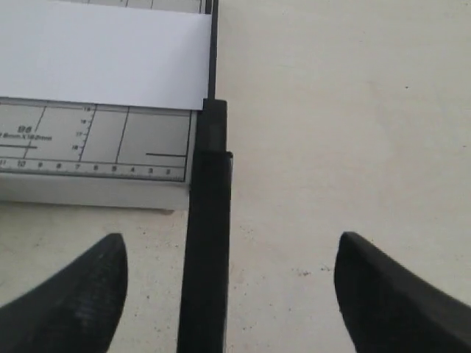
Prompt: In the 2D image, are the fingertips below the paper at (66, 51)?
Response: Yes.

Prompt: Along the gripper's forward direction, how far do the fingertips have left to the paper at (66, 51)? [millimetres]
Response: 165 mm.

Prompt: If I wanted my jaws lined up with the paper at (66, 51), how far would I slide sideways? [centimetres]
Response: Left: 11.4 cm.

